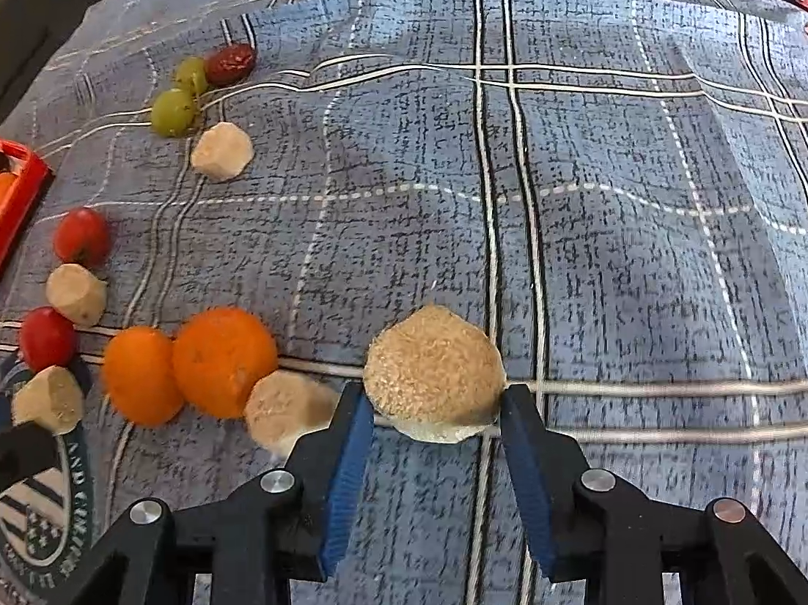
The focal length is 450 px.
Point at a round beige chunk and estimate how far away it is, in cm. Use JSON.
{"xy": [435, 376], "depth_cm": 10.9}
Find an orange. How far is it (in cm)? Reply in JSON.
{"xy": [223, 349], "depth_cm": 12.6}
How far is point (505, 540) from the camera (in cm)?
11.6
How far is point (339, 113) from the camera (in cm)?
19.3
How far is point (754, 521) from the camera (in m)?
0.057
